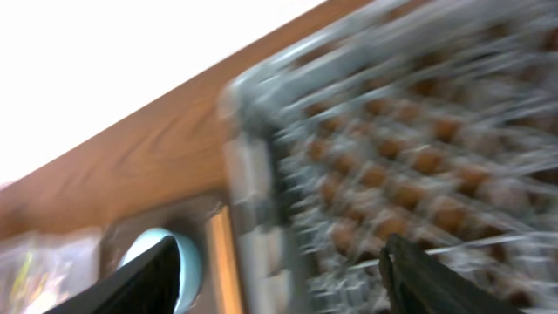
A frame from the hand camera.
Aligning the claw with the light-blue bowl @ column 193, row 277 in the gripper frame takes 114mm left and 237mm down.
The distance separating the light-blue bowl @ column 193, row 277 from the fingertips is 334mm.
